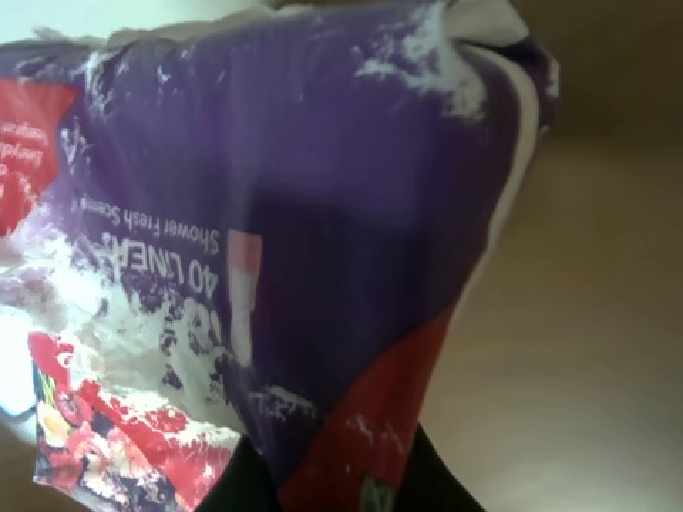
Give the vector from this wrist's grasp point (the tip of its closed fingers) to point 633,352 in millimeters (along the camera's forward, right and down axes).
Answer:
(96, 122, 4)

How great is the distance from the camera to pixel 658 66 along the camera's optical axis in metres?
0.186

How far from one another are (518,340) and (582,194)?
0.069 metres

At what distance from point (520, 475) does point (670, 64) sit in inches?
7.16

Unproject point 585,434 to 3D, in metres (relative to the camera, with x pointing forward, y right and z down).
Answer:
(0.199, 0.103, 0.075)

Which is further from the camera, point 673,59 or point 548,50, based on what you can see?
point 548,50

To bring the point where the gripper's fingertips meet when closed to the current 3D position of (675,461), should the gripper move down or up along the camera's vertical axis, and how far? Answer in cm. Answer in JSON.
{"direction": "down", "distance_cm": 4.5}

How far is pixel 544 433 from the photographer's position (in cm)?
20.6

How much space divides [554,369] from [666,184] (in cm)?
8.7

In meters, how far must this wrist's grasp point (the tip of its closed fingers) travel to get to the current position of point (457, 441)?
0.153

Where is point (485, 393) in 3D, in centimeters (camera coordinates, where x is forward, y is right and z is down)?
(21.8, 6.7, 6.4)

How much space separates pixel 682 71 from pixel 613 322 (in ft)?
0.330

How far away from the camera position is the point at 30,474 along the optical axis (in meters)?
0.408

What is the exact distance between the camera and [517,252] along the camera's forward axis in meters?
0.211

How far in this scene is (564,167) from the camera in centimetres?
20.2

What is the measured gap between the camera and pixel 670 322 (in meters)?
0.184

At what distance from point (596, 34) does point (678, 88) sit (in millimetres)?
38

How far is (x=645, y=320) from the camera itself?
18.8 cm

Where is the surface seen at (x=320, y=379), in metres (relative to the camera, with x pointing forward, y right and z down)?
(0.068, -0.003, 0.018)

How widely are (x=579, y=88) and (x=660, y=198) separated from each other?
0.182 ft

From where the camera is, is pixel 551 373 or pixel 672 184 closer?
pixel 672 184

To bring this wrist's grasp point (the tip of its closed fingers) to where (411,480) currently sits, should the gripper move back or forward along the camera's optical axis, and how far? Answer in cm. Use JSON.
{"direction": "back", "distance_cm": 3.7}

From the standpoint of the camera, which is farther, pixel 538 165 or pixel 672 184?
pixel 538 165

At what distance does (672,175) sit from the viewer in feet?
0.604

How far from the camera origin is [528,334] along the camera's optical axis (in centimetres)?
20.9
